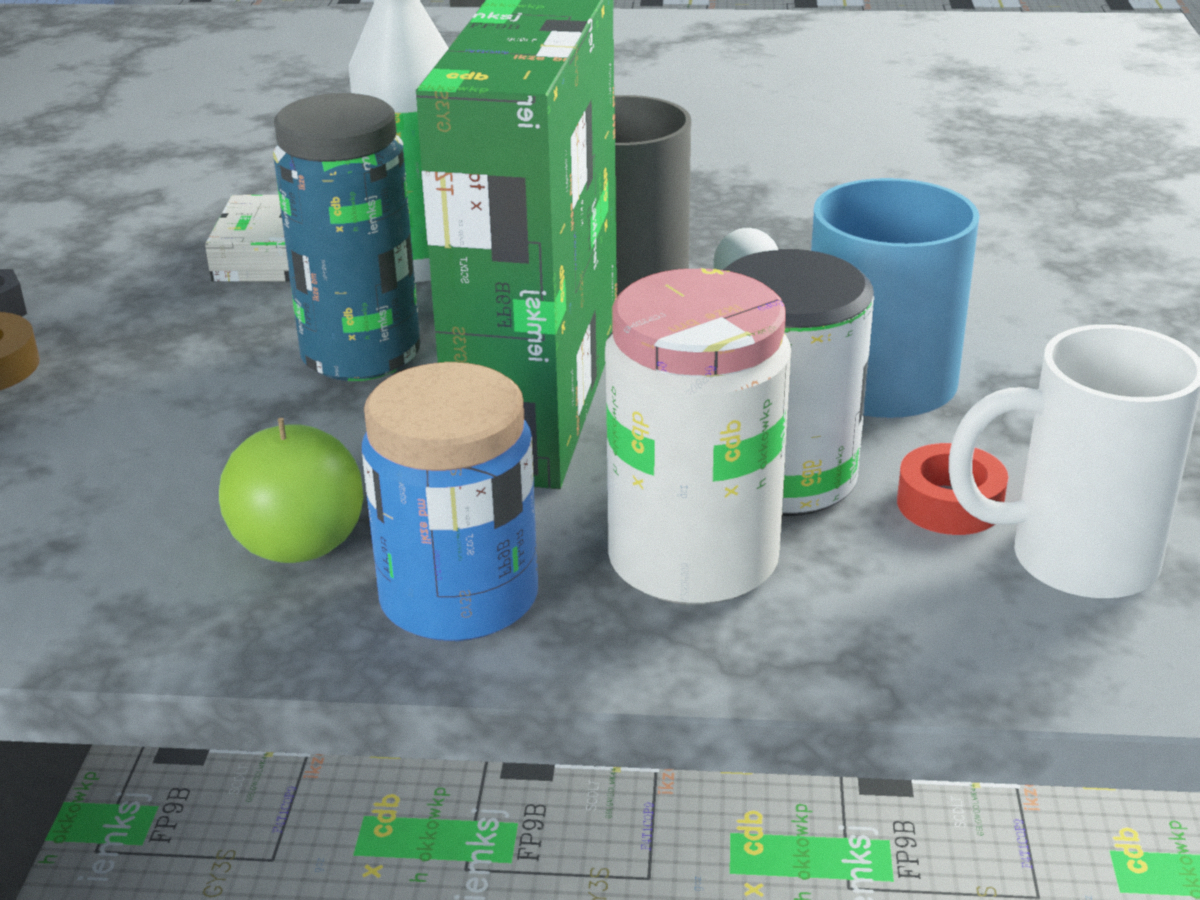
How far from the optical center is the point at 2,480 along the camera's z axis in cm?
80.1

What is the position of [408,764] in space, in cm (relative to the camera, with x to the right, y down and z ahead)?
(-21.6, 35.4, 178.9)

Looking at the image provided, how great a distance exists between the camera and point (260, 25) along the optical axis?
55.24 inches

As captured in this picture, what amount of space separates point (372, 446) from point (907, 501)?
0.864 feet

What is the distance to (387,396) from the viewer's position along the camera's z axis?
2.165 ft

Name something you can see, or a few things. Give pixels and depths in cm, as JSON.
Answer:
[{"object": "jar", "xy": [347, 235], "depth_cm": 82.4}]

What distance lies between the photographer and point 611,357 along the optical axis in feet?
2.19

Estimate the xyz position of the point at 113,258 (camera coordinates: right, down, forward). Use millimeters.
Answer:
(-311, -122, 1013)

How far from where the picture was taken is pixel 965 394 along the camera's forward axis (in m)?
0.86

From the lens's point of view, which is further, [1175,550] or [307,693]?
[1175,550]

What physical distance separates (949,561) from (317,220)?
1.188ft

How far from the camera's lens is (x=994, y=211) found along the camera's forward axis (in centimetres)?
105.2

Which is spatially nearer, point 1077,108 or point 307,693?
point 307,693

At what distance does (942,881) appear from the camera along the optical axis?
5.361 feet

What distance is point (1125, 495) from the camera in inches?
26.67

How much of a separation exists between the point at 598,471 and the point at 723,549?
0.425 ft

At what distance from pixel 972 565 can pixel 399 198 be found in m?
0.35

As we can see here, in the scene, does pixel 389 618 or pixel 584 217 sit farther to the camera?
pixel 584 217
